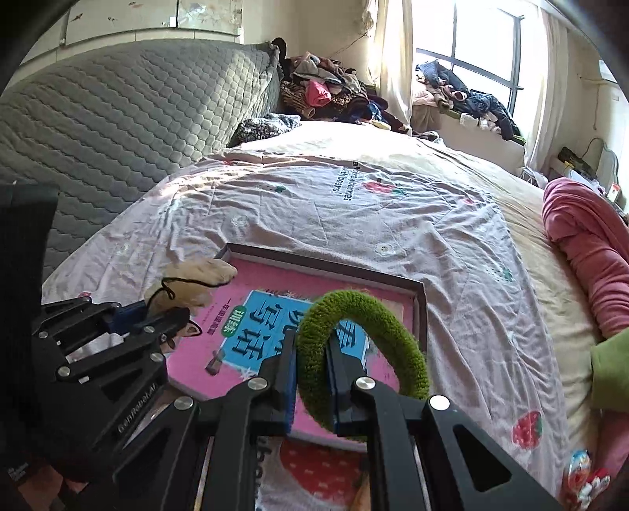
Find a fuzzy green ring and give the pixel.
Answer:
[377,326]

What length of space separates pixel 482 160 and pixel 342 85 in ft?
3.570

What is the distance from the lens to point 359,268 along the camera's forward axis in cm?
33.8

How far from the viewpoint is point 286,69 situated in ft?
4.201

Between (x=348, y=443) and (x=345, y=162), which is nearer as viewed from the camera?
(x=348, y=443)

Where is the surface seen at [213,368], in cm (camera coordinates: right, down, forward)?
(-11.8, 11.1, 25.6)

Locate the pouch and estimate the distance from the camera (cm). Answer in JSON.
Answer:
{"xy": [197, 281], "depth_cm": 15.6}

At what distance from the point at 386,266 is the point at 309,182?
31.9cm

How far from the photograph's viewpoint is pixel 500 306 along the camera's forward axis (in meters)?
0.317

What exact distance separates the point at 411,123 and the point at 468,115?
0.676m

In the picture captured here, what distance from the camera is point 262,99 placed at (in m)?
1.100

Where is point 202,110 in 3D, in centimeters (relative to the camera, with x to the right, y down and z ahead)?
(-45.5, -67.9, 74.9)

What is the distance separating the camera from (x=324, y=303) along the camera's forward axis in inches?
4.57

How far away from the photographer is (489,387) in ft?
0.747

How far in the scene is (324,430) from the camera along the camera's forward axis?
214 millimetres

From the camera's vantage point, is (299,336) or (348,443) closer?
(299,336)

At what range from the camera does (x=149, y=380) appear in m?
0.085

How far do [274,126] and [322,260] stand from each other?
0.976 meters

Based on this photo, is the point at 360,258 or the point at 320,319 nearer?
the point at 320,319
